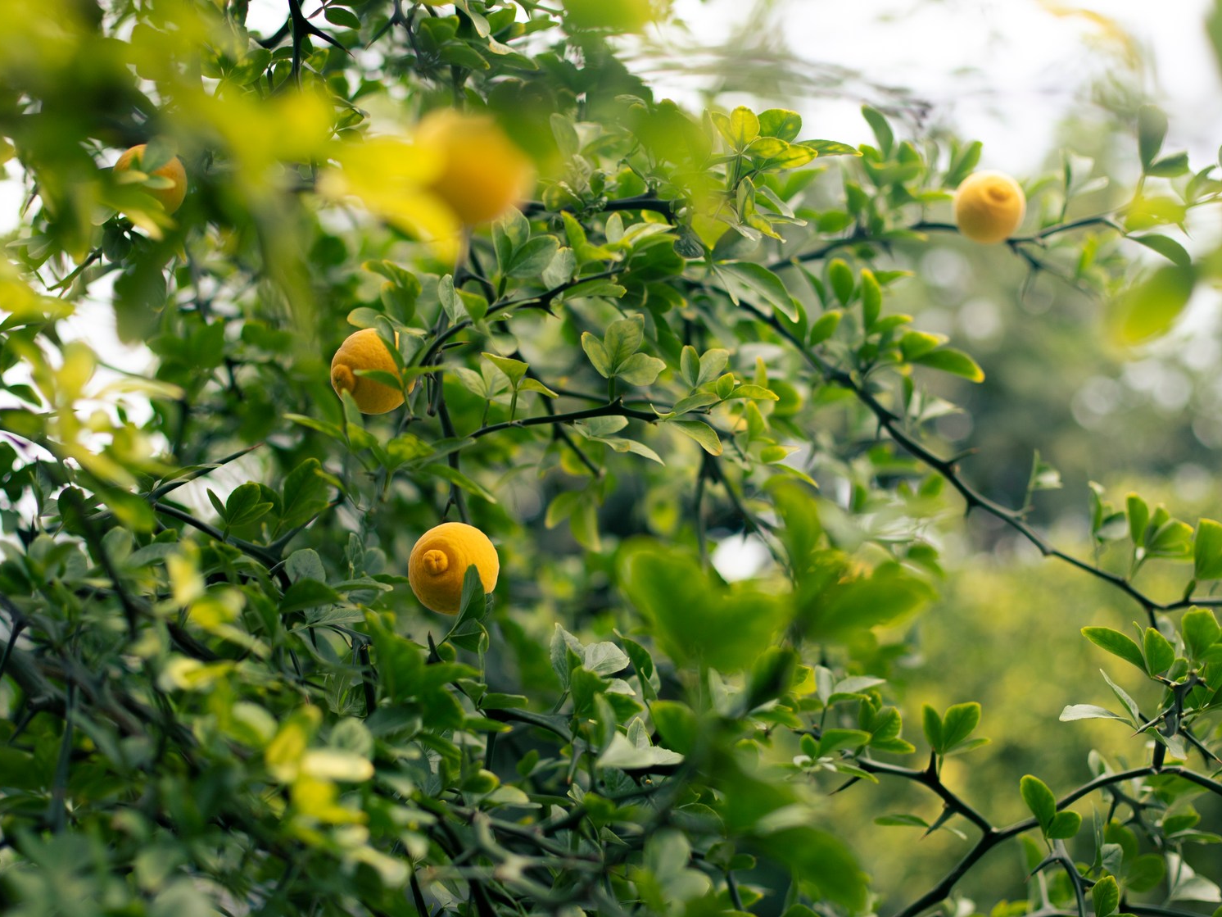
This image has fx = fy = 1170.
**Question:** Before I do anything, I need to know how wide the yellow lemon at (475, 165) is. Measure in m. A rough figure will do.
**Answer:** 0.04 meters

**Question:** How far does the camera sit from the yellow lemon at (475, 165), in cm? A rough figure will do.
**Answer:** 36 centimeters

